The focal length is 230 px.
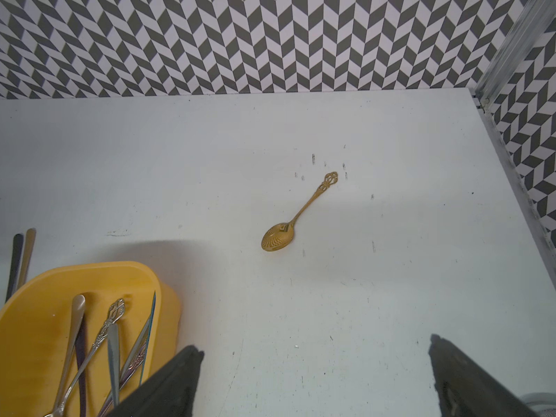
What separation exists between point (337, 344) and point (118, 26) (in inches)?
22.81

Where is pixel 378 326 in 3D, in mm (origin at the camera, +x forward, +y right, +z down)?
(271, 124, 135)

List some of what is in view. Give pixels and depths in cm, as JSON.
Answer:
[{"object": "small spoon", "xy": [277, 237], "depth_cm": 32.8}]

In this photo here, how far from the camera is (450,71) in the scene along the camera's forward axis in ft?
1.42

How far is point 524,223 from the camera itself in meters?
0.31

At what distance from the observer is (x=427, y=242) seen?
313 millimetres

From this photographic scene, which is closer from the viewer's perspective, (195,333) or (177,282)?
(195,333)

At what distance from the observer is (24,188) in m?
0.42

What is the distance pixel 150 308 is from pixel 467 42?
63.7 centimetres

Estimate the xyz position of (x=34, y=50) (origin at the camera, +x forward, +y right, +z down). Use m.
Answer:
(0.485, -0.439, -0.266)

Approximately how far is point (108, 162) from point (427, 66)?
603mm

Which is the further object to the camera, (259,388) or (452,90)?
(452,90)

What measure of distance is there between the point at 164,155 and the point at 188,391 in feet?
1.34

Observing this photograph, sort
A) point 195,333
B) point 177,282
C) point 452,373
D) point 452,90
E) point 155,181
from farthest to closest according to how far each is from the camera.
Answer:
1. point 452,90
2. point 155,181
3. point 177,282
4. point 195,333
5. point 452,373

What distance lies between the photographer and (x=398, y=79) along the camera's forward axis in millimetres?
457

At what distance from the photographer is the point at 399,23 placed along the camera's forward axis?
0.39 meters

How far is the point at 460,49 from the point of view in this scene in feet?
1.32

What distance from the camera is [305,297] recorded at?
296 mm
